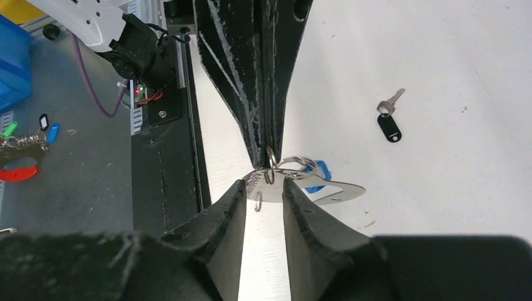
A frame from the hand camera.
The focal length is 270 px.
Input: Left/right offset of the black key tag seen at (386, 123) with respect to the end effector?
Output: Should be 18.2 cm to the right.
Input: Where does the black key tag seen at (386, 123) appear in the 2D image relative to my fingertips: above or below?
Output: The black key tag seen at (386, 123) appears above the fingertips in the 2D image.
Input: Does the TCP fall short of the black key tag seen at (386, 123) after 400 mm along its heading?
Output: No.
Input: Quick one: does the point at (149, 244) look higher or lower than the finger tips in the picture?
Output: In the picture, the point at (149, 244) appears lower than the finger tips.
